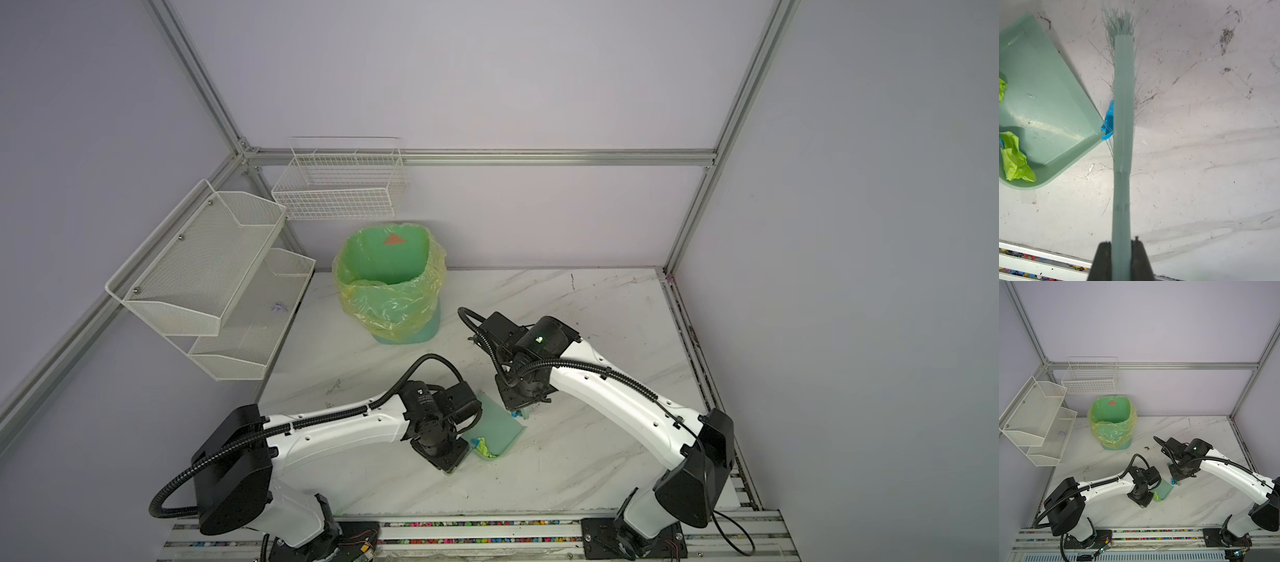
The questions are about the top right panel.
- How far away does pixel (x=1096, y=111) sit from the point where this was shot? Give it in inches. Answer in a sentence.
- From the viewpoint of this photo, pixel (x=1096, y=111) is 9.7 in away.
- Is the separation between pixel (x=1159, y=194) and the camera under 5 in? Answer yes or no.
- no
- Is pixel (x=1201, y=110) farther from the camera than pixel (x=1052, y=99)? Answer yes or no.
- yes
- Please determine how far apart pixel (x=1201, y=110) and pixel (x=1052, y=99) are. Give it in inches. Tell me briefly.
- The distance from pixel (x=1201, y=110) to pixel (x=1052, y=99) is 7.3 in.
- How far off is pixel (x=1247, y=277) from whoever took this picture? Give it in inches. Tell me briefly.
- The distance between the lens and pixel (x=1247, y=277) is 14.2 in.
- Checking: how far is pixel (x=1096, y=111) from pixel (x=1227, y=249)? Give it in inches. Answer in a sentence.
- The segment joining pixel (x=1096, y=111) and pixel (x=1227, y=249) has a length of 11.1 in.
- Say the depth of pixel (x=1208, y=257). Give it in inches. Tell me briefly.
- The camera's distance to pixel (x=1208, y=257) comes out to 13.2 in.
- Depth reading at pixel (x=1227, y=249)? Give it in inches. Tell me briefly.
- From the lens, pixel (x=1227, y=249) is about 13.3 in away.
